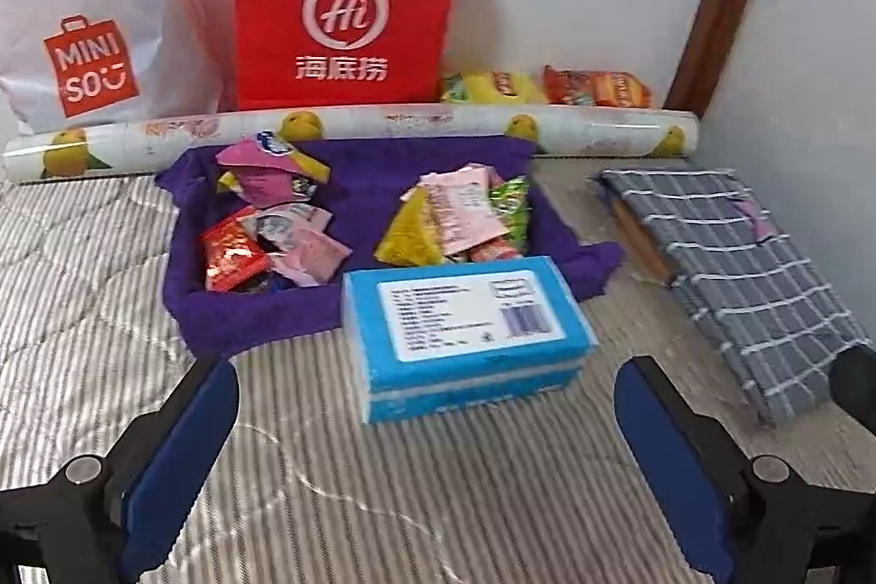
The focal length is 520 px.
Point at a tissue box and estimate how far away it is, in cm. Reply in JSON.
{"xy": [470, 326], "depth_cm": 32.7}
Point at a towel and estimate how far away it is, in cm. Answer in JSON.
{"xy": [232, 309], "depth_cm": 33.7}
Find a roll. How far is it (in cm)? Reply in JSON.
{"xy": [351, 131], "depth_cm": 52.5}
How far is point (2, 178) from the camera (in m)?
0.445
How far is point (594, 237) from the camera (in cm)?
52.7
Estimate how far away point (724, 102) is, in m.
0.750
